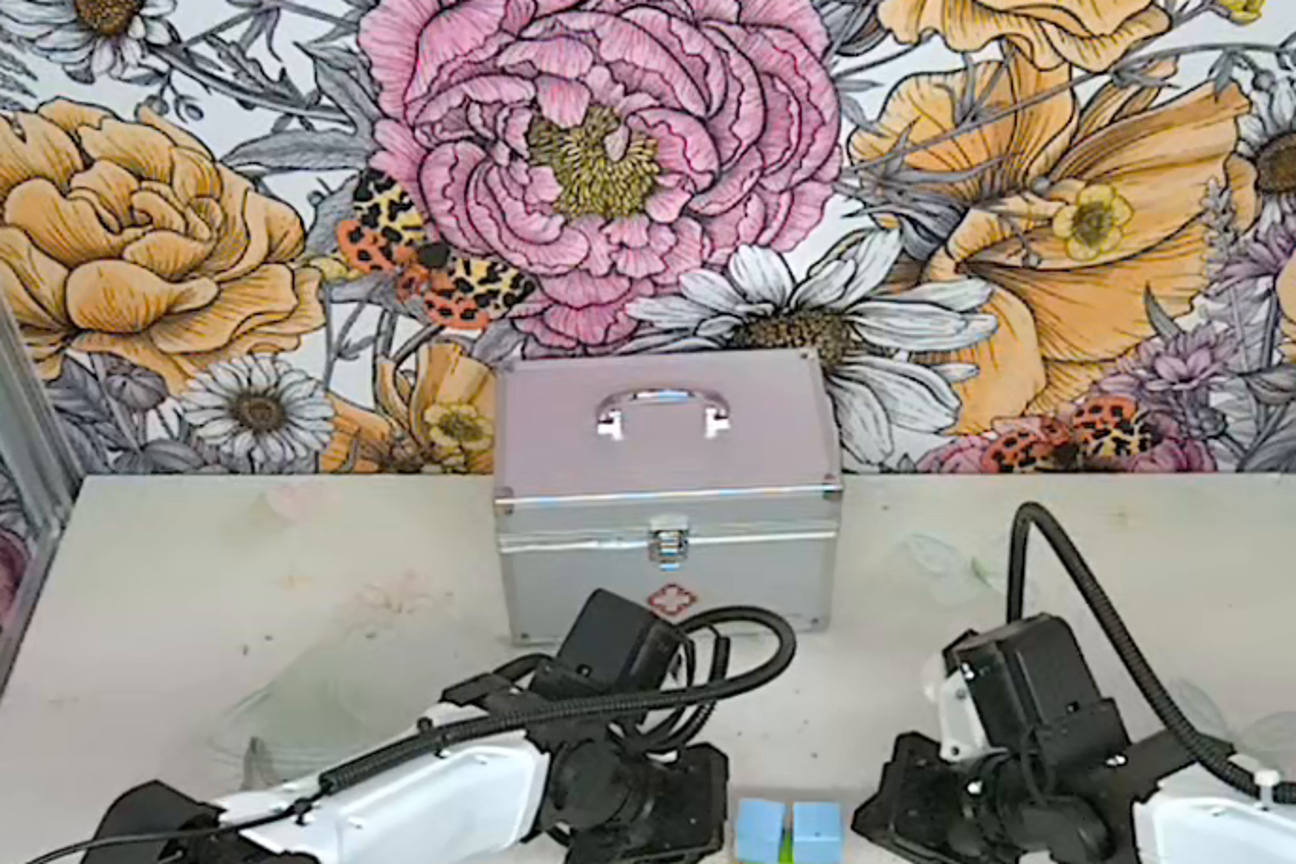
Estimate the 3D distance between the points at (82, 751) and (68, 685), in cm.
7.0
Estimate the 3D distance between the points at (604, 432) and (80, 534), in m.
0.46
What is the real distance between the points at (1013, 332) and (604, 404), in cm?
35.5
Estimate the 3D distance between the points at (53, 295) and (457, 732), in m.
0.66
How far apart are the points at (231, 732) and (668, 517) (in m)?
0.36
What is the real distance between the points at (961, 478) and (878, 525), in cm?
13.7
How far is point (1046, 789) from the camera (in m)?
0.74
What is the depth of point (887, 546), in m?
1.20
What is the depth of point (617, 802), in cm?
80.0
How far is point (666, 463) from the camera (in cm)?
102.1
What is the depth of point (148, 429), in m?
1.22
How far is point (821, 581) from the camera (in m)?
1.10
